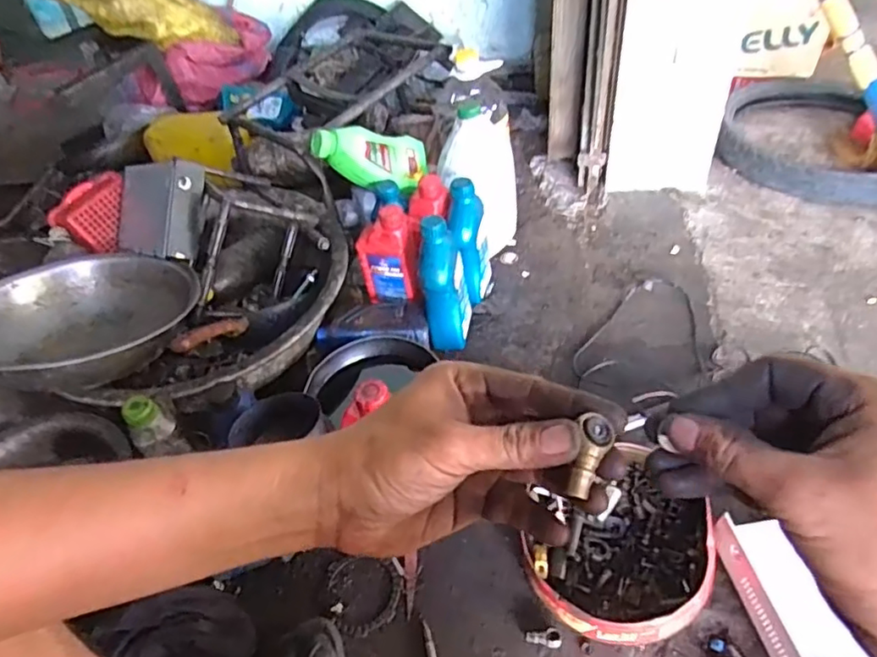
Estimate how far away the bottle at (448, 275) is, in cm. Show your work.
Edge pixels: (430, 216), (454, 351)
Physical size ≈ 24.6 cm
Size in pixels = √((454 − 430)² + (351 − 216)²) = 137 px
Focal length ≈ 590 px
Depth = focal length × physical size ÷ size in pixels = 590 × 24.6 ÷ 137 = 105.9 cm
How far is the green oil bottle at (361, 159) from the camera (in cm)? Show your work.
Edge pixels: (309, 146), (428, 170)
Physical size ≈ 23.1 cm
Size in pixels = √((428 − 309)² + (170 − 146)²) = 121 px
Depth = focal length × physical size ÷ size in pixels = 590 × 23.1 ÷ 121 = 112.6 cm
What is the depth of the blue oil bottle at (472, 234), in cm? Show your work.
Edge pixels: (458, 177), (474, 306)
Physical size ≈ 24.5 cm
Size in pixels = √((474 − 458)² + (306 − 177)²) = 130 px
Depth = focal length × physical size ÷ size in pixels = 590 × 24.5 ÷ 130 = 111.2 cm
